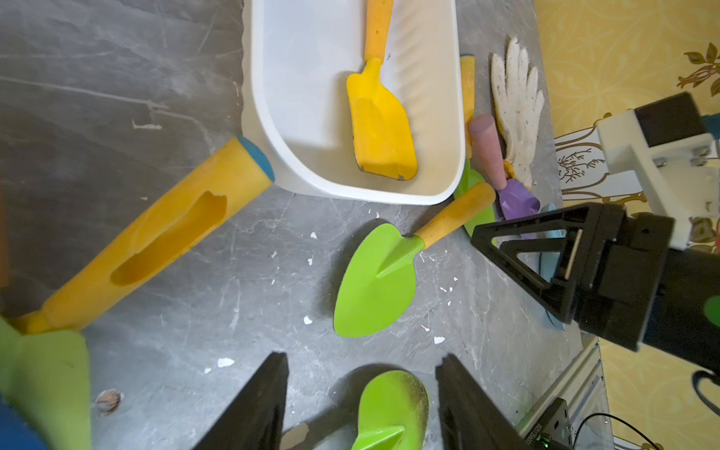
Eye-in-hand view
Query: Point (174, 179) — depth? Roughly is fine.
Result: I'd estimate 16 cm.
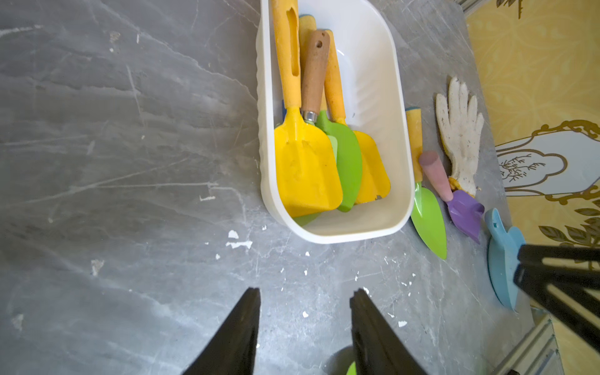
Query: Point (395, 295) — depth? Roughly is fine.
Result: I'd estimate 28 cm.
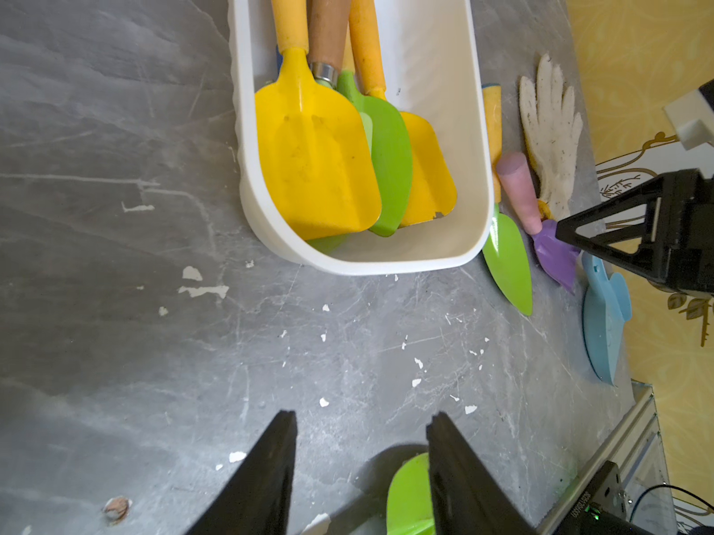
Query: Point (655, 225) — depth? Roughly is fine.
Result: I'd estimate 20 cm.
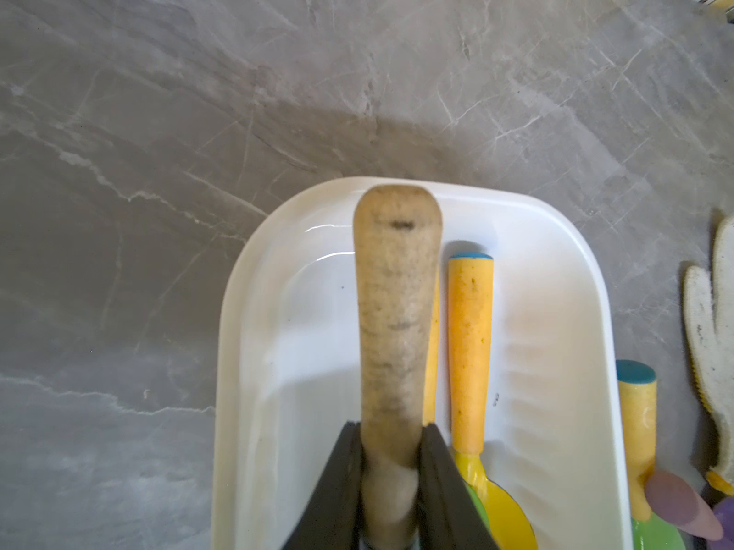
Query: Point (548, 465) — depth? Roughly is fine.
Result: I'd estimate 16 cm.
